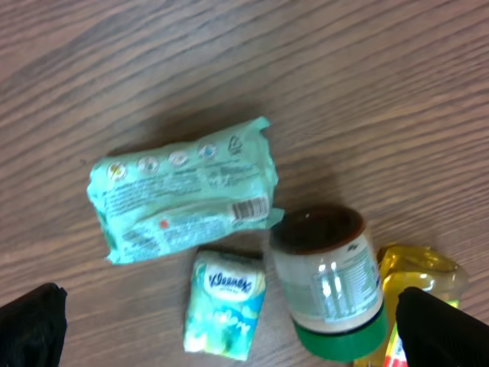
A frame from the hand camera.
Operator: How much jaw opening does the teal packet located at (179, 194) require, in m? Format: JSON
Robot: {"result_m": 0.07}
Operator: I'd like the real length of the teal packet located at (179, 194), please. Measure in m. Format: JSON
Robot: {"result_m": 0.12}
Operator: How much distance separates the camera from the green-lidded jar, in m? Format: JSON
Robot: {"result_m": 0.19}
